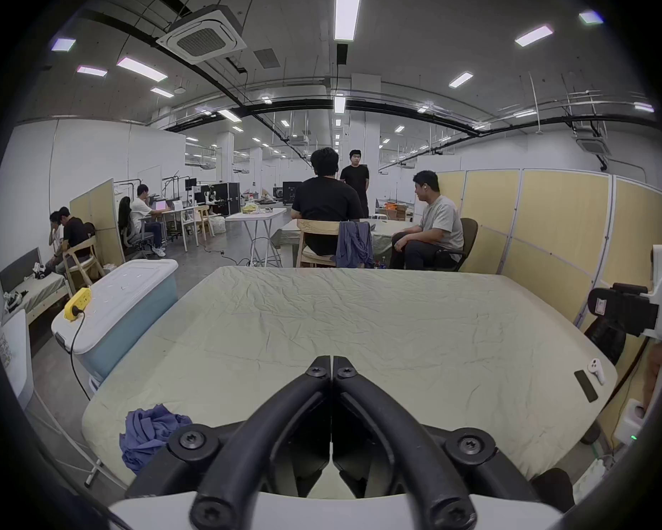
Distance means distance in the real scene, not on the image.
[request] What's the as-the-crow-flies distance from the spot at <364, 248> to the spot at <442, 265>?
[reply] 0.66 m
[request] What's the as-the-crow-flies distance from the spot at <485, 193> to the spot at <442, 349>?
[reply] 2.14 m
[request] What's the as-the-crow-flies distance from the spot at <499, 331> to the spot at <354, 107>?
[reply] 6.51 m
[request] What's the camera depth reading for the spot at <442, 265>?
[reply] 1.47 m
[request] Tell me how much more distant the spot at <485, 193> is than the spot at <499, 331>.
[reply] 1.17 m
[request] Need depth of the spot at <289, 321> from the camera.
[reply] 0.69 m
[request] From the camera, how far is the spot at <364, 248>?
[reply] 1.45 m
